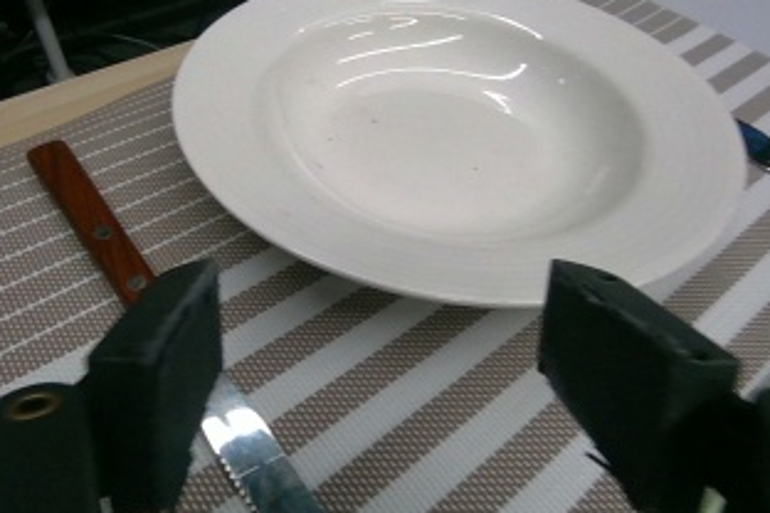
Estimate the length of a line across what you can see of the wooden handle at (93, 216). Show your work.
Actual size ≈ 1.4 cm
Edges: (75, 229), (107, 207)
Apparent size = √((107 − 75)² + (229 − 207)²) = 39 px
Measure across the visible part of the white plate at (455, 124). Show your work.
Actual size ≈ 19.7 cm
Edges: (177, 79), (739, 197)
Apparent size = √((739 − 177)² + (197 − 79)²) = 574 px
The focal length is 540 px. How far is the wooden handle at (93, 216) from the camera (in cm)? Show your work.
Depth = focal length × actual size / apparent size = 540 × 1.4 / 39 = 19.4 cm
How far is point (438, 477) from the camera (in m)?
0.146
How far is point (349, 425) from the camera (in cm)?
15.5
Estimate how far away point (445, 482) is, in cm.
14.6
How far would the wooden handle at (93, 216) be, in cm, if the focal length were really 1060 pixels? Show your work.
Depth = focal length × actual size / apparent size = 1060 × 1.4 / 39 = 38.1 cm
